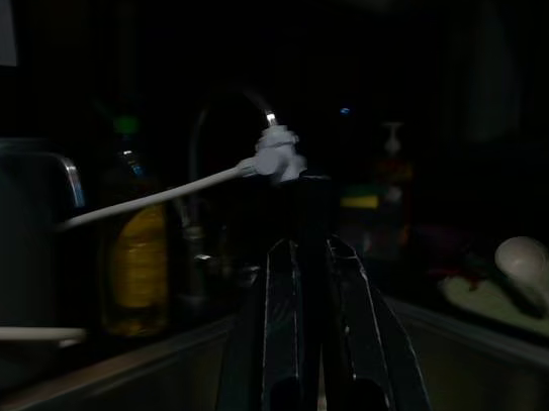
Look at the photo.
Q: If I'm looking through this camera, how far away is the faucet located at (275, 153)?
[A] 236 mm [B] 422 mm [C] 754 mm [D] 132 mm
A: [B] 422 mm
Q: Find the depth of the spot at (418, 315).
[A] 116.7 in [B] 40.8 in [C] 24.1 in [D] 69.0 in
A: [C] 24.1 in
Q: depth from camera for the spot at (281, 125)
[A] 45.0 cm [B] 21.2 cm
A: [A] 45.0 cm
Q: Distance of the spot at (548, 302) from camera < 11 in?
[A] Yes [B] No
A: [B] No
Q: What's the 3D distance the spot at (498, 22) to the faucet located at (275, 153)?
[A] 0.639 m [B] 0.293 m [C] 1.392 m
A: [A] 0.639 m
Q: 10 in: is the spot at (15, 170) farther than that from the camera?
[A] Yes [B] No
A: [A] Yes
